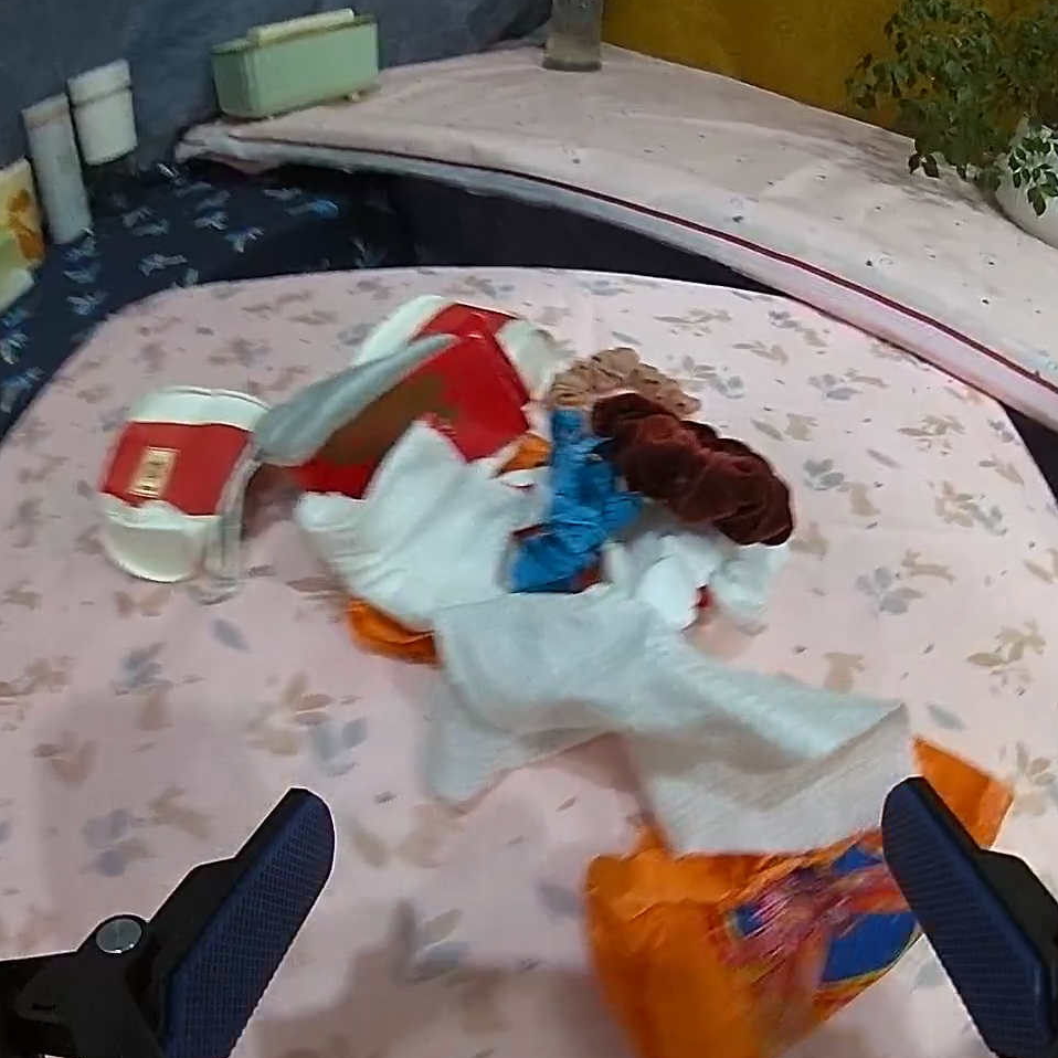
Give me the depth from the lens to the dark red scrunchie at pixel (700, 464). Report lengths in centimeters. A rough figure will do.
22cm.
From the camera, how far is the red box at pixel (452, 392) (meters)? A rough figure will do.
0.23m.
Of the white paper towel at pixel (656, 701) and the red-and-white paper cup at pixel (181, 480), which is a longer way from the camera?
The red-and-white paper cup.
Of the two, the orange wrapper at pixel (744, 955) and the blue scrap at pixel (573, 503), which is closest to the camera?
The orange wrapper.
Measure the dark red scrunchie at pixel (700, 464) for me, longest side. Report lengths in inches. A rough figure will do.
3in.
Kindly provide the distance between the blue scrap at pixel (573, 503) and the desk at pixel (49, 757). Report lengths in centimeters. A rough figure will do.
24cm.
